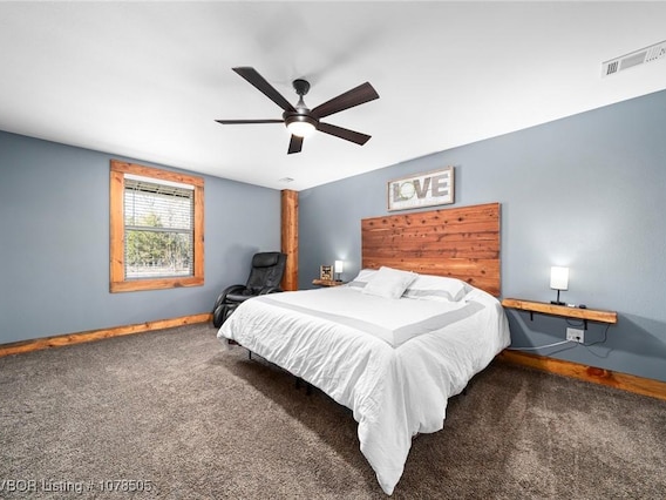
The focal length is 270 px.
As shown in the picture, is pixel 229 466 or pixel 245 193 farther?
pixel 245 193

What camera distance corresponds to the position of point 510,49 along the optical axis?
1694 millimetres

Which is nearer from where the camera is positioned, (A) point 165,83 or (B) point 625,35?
(B) point 625,35

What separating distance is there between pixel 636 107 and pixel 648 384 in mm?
2306

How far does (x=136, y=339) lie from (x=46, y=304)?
1.01 meters

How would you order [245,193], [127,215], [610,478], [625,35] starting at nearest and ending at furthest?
[610,478] < [625,35] < [127,215] < [245,193]

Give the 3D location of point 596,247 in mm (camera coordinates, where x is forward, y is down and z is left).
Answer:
(2332, -27, -2400)

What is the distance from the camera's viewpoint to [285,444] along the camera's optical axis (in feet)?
5.37

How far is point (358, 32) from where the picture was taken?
161 cm

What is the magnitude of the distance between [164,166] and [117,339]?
2.50 m

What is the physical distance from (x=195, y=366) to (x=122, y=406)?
2.33 ft

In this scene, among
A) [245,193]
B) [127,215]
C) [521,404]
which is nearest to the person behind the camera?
[521,404]

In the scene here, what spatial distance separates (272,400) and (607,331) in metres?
2.93

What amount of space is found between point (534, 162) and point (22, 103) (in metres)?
4.86

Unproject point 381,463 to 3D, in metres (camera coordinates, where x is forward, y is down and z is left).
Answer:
(1.26, 1.01, -0.24)

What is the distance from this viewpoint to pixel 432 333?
1.72 m

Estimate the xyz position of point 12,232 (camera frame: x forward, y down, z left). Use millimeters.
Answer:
(3127, -187, 3504)

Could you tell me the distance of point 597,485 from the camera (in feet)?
4.20

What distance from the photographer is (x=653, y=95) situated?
2.08 m

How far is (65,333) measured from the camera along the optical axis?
341 cm

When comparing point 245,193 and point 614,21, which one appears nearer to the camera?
point 614,21

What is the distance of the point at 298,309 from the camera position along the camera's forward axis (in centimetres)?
231

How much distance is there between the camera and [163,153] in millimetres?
3667
